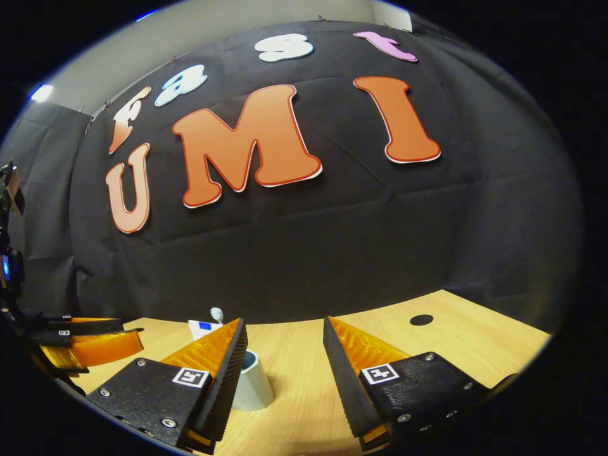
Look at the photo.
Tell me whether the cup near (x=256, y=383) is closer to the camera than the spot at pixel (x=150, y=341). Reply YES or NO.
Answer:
YES
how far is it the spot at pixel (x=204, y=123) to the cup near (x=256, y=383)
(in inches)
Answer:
23.8
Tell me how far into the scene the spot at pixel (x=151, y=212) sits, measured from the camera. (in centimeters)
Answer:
47.1
